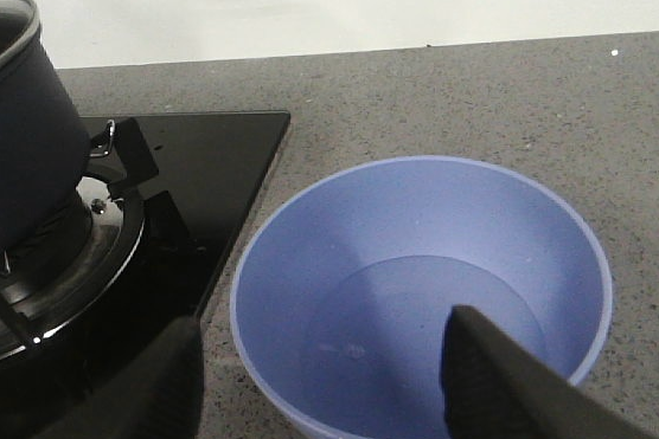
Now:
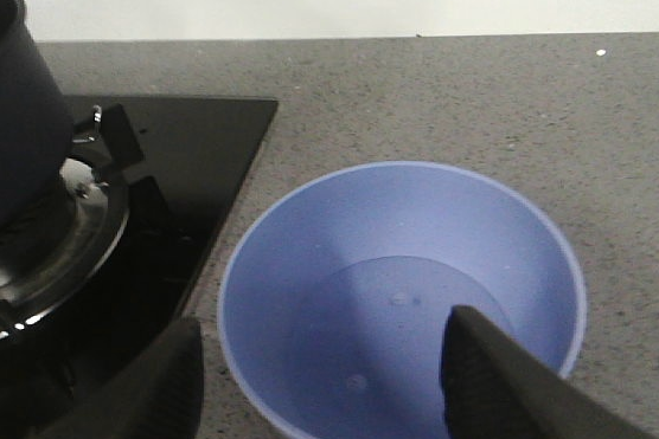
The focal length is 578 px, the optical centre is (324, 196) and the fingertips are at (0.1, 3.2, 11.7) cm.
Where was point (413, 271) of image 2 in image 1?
[432, 270]
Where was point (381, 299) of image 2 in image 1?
[399, 300]
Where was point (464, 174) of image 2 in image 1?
[480, 166]
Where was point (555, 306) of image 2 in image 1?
[581, 299]
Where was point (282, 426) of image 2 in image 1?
[297, 417]
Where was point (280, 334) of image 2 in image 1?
[296, 337]
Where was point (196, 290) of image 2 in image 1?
[212, 299]
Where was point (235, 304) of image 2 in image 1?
[248, 306]
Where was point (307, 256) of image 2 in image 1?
[321, 256]
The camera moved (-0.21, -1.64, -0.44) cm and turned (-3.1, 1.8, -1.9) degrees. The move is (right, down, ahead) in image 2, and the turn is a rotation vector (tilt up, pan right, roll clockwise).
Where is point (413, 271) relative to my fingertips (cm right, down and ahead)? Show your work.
Same point in image 1: (432, 270)
Lens distortion: small
Corrected for the turn = (432, 270) rotated by (3.1, -1.8, 1.9) degrees = (411, 241)
Shift in y = 241 - 271 = -30 px
Pixels from centre = 241 - 196 = 45 px
Depth = (focal length · move down - pixels from centre · move ahead) / shift = (578 · (-1.64) - 45 · (-0.44)) / (-30) = (-947.92 - (-19.8)) / (-30) = -928.12 / (-30) = 30.9 cm
Right of the camera = (x - centre x) · depth / focal length = (413 - 324) · 30.9 / 578 = 4.8 cm
Down from the camera = (y - centre y) · depth / focal length = (271 - 196) · 30.9 / 578 = 4.0 cm
Offset = (right, down, depth) - fingertips = (4.8, 4.0, 30.9) - (0.1, 3.2, 11.7) = (4.7, 0.8, 19.2) cm
Between the fingers? no
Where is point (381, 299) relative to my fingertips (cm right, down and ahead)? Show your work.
Same point in image 1: (399, 300)
Lens distortion: small
Corrected for the turn = (399, 300) rotated by (3.1, -1.8, 1.9) degrees = (377, 270)
Shift in y = 270 - 299 = -29 px
Pixels from centre = 270 - 196 = 74 px
Depth = (focal length · move down - pixels from centre · move ahead) / shift = (578 · (-1.64) - 74 · (-0.44)) / (-29) = (-947.92 - (-32.56)) / (-29) = -915.36 / (-29) = 31.6 cm
Right of the camera = (x - centre x) · depth / focal length = (381 - 324) · 31.6 / 578 = 3.1 cm
Down from the camera = (y - centre y) · depth / focal length = (299 - 196) · 31.6 / 578 = 5.6 cm
Offset = (right, down, depth) - fingertips = (3.1, 5.6, 31.6) - (0.1, 3.2, 11.7) = (3.0, 2.4, 19.9) cm
Between the fingers? no
